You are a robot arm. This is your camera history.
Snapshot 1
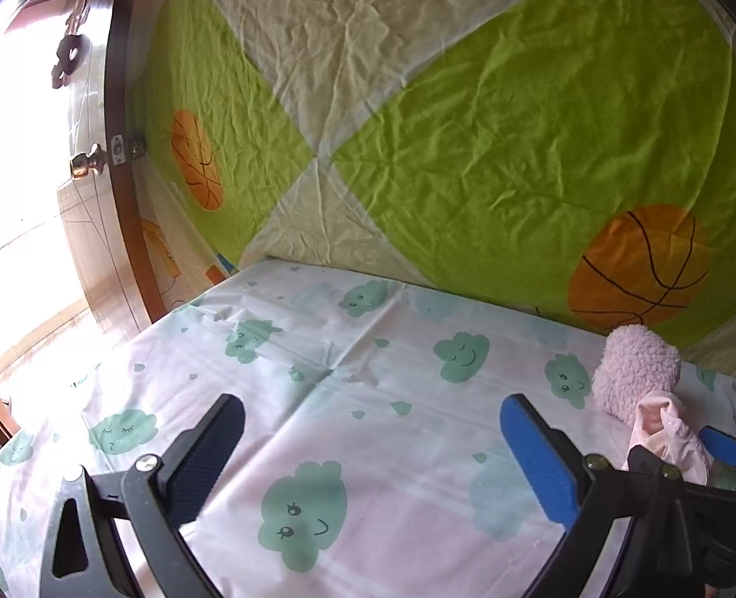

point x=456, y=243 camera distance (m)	0.262
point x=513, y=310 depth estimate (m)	0.289
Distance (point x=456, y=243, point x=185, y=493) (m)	0.260
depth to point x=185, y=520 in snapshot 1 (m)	0.056
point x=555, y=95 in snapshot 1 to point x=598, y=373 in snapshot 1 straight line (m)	0.207
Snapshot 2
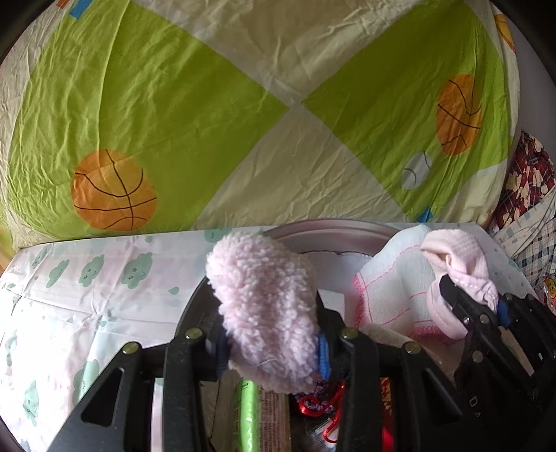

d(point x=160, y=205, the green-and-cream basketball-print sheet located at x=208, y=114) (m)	0.146
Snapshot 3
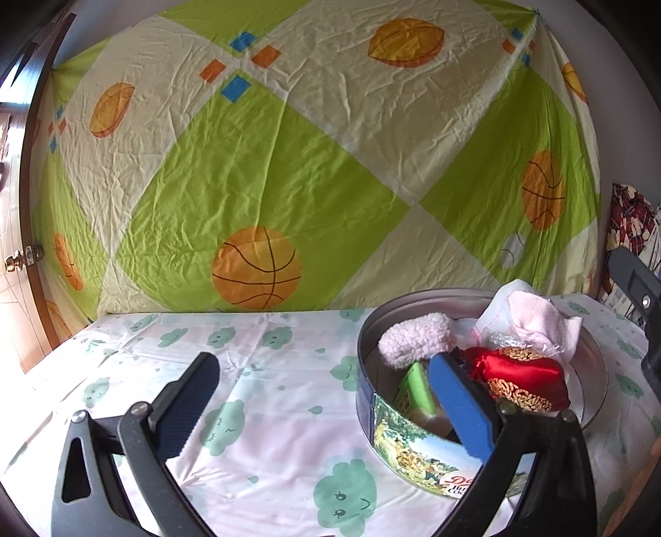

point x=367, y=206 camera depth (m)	0.351
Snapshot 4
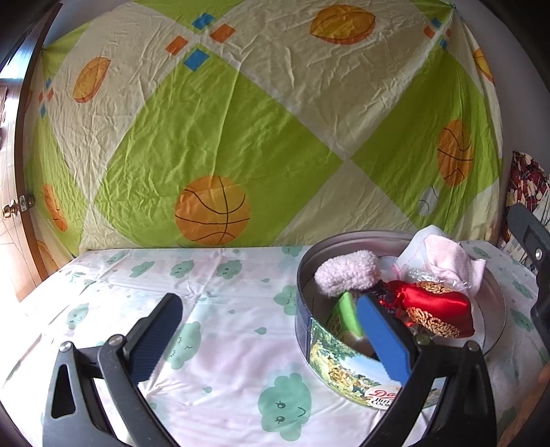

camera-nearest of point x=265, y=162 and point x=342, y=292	point x=342, y=292
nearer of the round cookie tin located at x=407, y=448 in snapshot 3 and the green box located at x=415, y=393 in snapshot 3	round cookie tin
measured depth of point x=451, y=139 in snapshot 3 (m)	0.306
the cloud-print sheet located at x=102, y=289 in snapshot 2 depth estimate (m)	0.205
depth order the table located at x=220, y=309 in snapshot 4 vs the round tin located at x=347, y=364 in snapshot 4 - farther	table
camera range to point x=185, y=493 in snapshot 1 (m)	0.060
